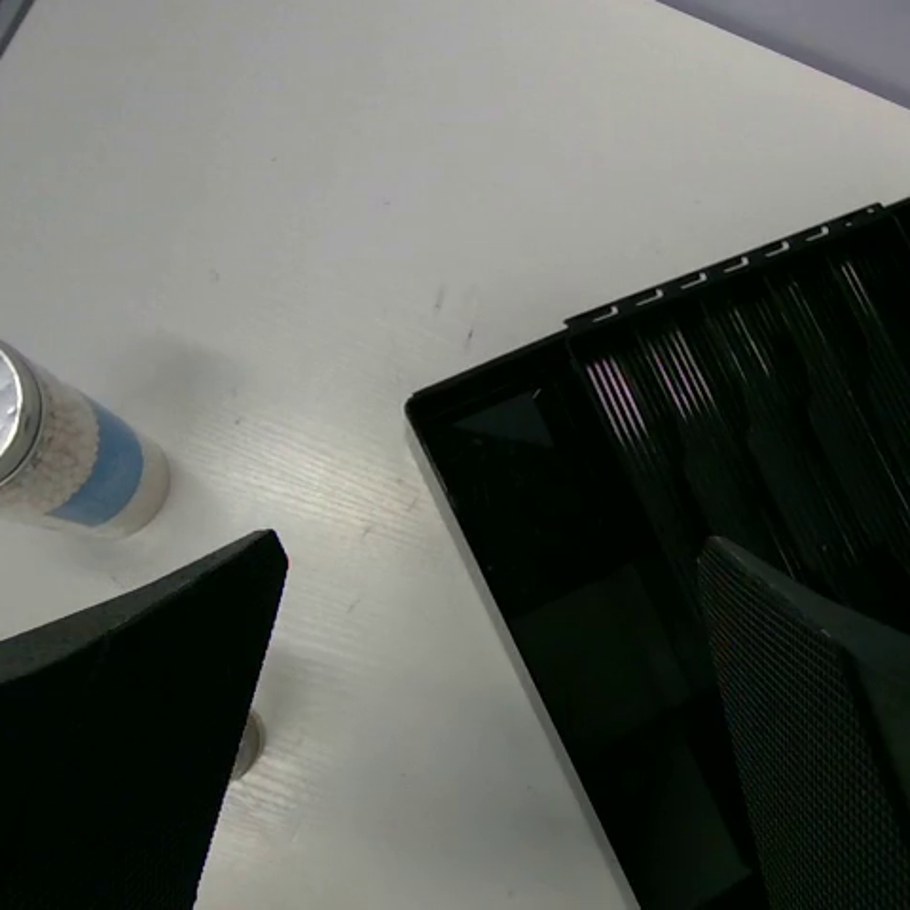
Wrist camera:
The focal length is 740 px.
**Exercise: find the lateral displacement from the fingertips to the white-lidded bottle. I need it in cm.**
With respect to the gripper tips, the lateral displacement of the white-lidded bottle is 15.7 cm left.

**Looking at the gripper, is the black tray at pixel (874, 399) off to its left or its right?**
In this image, the black tray sits on the gripper's right.

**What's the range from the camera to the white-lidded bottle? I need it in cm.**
The estimated depth of the white-lidded bottle from the camera is 23.6 cm.

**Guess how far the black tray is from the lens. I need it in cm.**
From where the picture was taken, the black tray is about 43.8 cm away.

